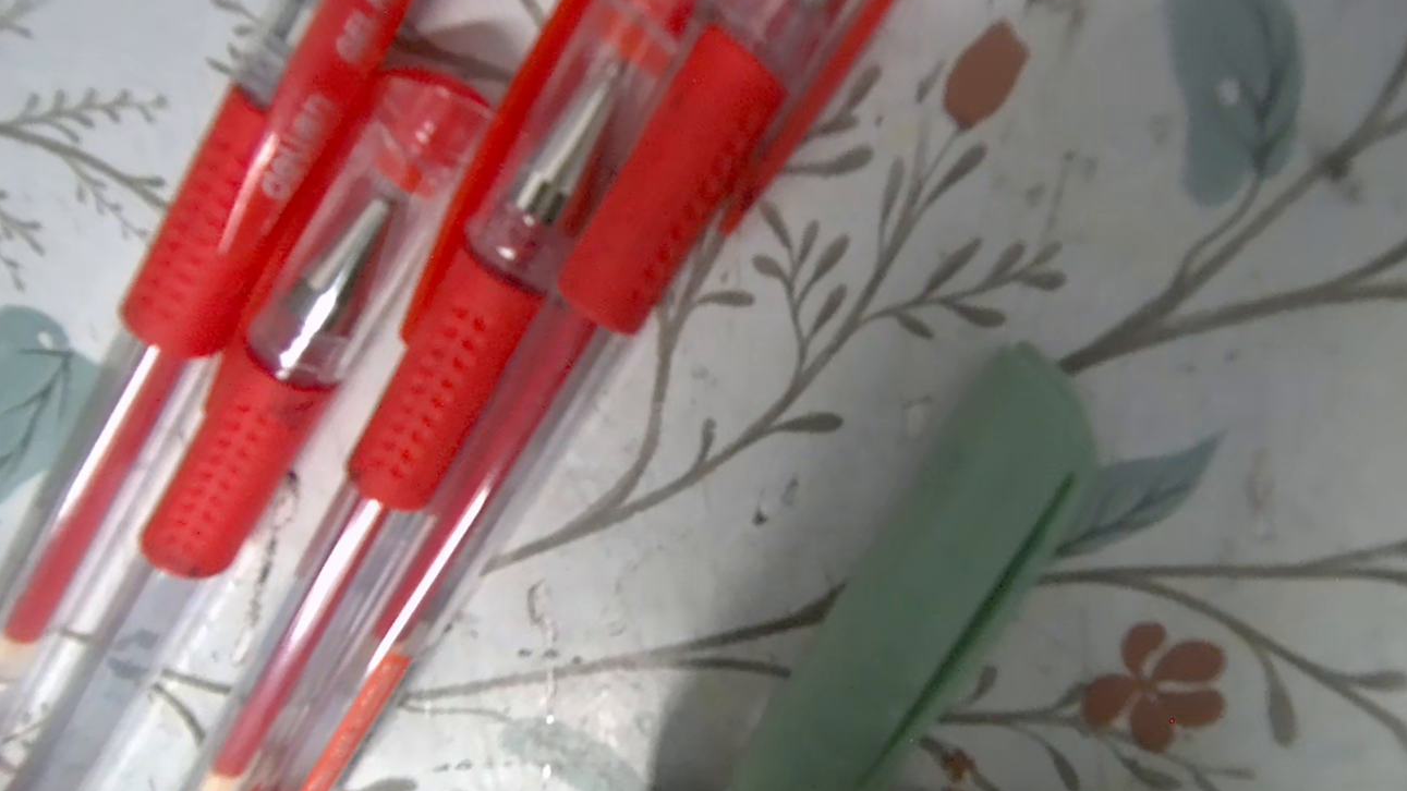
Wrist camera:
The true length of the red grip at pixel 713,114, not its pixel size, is 1.2in.
